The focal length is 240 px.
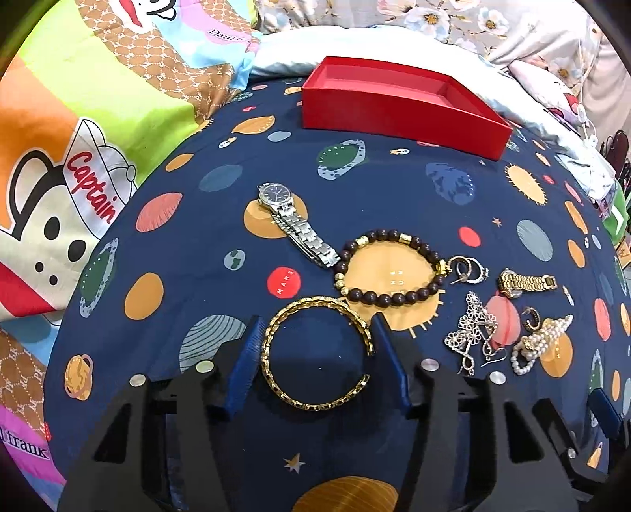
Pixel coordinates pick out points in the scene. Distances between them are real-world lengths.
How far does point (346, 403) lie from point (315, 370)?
2.4cm

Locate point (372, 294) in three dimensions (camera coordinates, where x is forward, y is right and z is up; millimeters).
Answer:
(129, 31, -21)

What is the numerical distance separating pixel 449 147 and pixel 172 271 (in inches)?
11.55

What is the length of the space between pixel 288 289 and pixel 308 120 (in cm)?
18.8

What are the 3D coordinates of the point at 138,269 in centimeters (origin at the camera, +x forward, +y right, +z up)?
(14.2, -12.9, -1.0)

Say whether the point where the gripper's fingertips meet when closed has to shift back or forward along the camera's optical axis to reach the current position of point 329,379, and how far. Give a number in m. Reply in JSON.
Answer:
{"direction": "back", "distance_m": 0.022}

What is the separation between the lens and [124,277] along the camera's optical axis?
0.455 feet

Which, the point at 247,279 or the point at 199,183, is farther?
the point at 199,183

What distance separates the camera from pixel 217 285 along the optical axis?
13.7 centimetres

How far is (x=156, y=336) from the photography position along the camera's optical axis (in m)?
0.12

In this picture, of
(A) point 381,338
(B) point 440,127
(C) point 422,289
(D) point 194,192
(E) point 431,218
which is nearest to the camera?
(A) point 381,338

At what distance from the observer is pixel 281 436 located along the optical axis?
0.301ft

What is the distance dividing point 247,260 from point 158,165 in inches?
7.67

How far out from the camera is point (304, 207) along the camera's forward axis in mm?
170

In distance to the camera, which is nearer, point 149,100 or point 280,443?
point 280,443

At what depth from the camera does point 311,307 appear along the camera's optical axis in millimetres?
130

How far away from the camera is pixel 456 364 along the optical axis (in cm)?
10.8

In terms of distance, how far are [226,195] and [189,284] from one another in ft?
0.26

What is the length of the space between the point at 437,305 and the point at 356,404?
0.07 meters

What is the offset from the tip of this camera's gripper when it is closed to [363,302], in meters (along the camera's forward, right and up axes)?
(0.001, 0.027, 0.009)

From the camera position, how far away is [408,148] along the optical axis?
0.22 metres

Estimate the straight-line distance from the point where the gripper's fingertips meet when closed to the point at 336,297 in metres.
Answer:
0.02

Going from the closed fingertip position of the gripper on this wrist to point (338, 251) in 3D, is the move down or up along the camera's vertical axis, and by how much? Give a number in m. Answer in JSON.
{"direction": "up", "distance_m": 0.037}

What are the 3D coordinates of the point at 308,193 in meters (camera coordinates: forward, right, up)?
(0.178, -0.006, 0.047)

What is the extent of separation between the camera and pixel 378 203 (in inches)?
6.80

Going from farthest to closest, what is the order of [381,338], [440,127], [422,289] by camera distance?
[440,127] → [422,289] → [381,338]

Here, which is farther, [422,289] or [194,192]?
[194,192]
